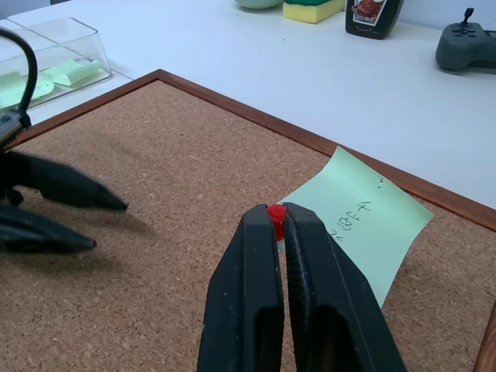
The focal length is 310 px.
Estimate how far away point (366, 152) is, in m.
0.26
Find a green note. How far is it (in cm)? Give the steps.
Pixel: (360, 218)
Edges: (321, 170), (403, 257)
Span in pixels = √((403 − 321)² + (257 − 170)²) = 120 px
True span ≈ 5.9 cm
Depth = focal length × true span ÷ span in pixels = 310 × 5.9 ÷ 120 = 15.2 cm
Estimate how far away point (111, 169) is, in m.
0.25
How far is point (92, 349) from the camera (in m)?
0.15
